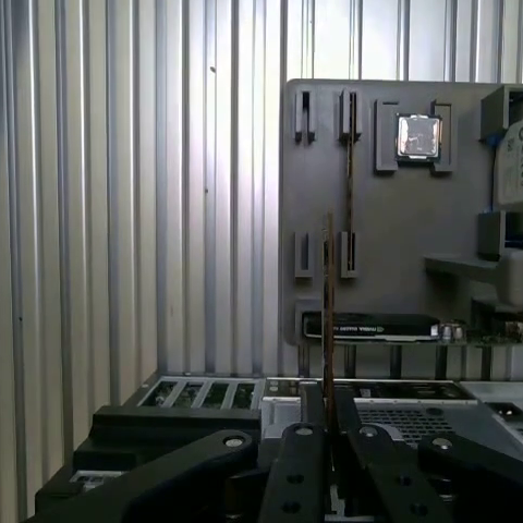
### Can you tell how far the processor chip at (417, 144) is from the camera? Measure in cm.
Roughly 33.5 cm.

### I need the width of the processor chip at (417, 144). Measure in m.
It's about 0.034 m across.

